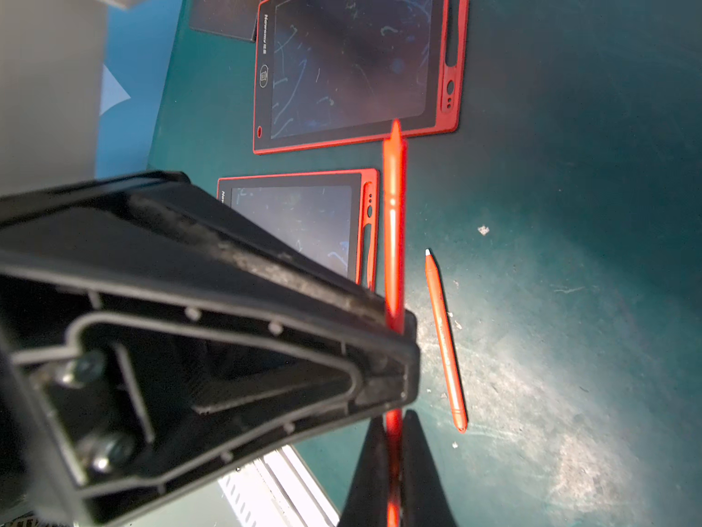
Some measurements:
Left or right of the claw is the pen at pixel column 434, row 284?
Right.

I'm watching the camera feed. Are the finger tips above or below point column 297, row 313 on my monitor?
Below.

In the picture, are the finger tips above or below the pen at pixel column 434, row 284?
Below.

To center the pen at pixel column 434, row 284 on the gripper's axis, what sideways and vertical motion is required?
3.2 centimeters right and 2.5 centimeters down.

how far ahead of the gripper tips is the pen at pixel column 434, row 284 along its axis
12.6 centimeters.

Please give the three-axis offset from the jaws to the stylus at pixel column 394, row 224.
0.1 centimeters right, 6.2 centimeters up and 0.5 centimeters forward.

